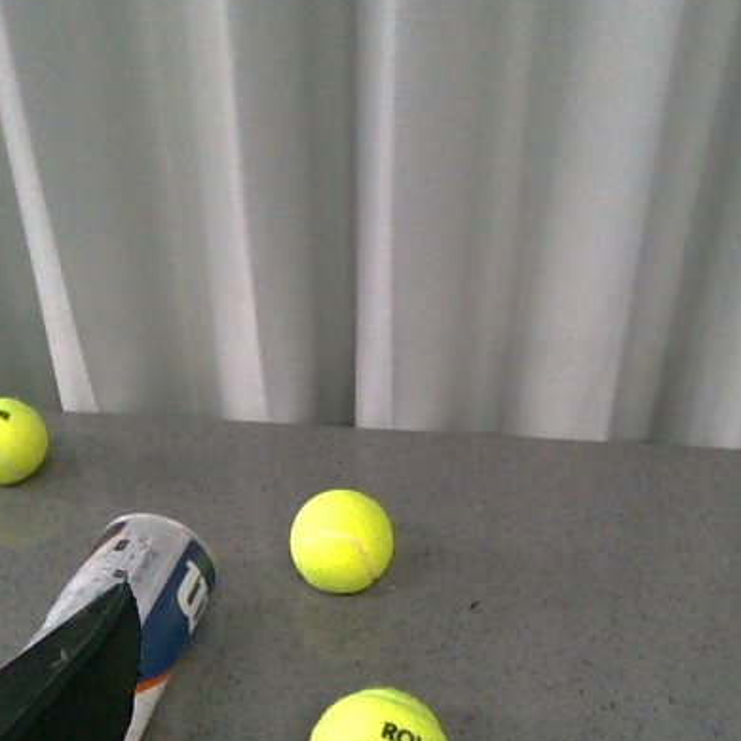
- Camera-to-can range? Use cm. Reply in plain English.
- Roughly 42.6 cm.
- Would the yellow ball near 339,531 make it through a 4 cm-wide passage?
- no
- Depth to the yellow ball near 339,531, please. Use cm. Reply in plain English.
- Depth: 47.9 cm.
